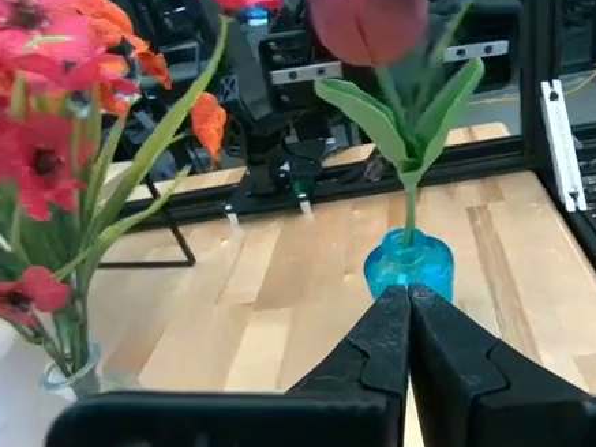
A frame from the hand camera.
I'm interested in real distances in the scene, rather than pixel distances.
The vector from the spot at pixel (192, 325) to the spot at pixel (546, 361) has a length of 33.8 centimetres.
Seen from the camera, the spot at pixel (546, 361) lies at a depth of 31.0 centimetres.
The range from the camera to the spot at pixel (81, 235) is 18.8 centimetres.
The spot at pixel (276, 90) has a depth from the camera of 32.3 centimetres.
The distance between the lens and the spot at pixel (373, 259) is 33.9 centimetres.
